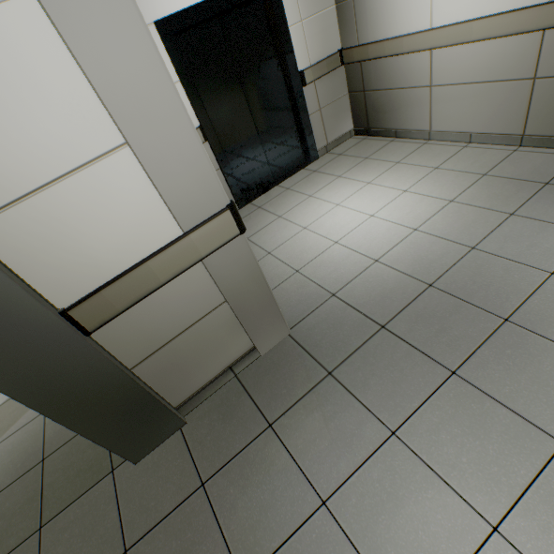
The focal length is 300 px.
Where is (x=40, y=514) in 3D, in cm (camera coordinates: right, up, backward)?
(-154, -154, -187)

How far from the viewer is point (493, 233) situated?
2418 mm

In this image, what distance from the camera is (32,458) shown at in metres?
2.21

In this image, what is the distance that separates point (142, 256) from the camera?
1489 millimetres

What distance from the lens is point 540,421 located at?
1457 millimetres

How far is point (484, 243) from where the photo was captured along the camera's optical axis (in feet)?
7.80

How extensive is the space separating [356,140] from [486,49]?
1903mm

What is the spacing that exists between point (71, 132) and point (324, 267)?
2078mm

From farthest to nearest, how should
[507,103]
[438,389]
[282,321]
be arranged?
[507,103]
[282,321]
[438,389]

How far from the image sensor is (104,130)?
1206 mm

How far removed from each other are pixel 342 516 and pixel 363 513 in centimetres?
10

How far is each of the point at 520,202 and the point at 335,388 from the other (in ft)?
7.35

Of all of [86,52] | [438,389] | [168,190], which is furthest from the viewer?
[438,389]

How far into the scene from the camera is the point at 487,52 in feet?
9.65

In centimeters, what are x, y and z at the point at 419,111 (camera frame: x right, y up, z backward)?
(175, 204, -380)

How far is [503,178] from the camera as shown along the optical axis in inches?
113

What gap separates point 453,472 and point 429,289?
46.9 inches

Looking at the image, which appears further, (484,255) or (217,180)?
(484,255)

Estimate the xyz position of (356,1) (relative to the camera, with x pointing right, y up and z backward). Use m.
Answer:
(0.93, 3.23, -3.63)

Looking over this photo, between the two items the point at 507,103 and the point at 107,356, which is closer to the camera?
the point at 107,356

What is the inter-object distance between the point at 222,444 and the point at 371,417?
92 centimetres

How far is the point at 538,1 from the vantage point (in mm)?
2507

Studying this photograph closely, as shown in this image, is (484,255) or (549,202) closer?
(484,255)
